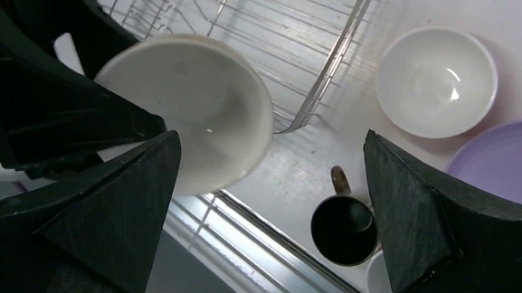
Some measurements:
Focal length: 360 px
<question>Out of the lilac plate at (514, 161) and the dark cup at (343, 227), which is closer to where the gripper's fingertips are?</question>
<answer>The dark cup</answer>
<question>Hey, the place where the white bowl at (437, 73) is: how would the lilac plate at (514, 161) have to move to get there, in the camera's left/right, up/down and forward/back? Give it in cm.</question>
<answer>Left by 6cm, then up by 9cm, then forward by 4cm</answer>
